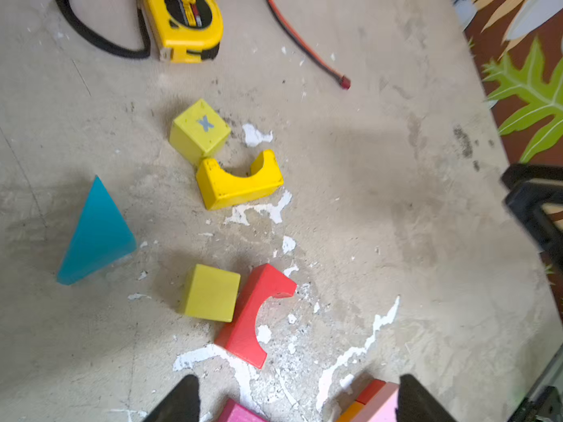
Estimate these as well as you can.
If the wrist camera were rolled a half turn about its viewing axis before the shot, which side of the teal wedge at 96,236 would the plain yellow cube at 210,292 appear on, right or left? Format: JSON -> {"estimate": "left"}
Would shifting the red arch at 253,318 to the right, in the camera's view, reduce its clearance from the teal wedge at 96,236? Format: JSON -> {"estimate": "no"}
